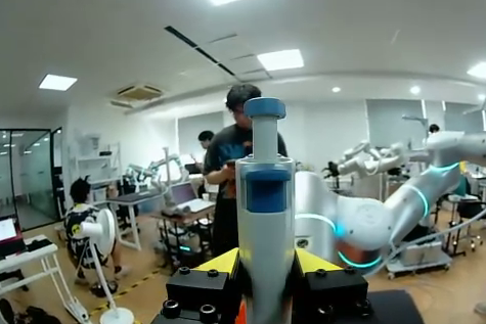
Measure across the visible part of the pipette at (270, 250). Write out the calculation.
Physical size ≈ 2.7 cm
Edge pixels: (238, 250), (295, 250)
Apparent size = 295 - 238 = 57 px
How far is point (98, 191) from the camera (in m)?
3.377
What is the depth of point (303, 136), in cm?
511.5
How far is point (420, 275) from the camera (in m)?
1.546
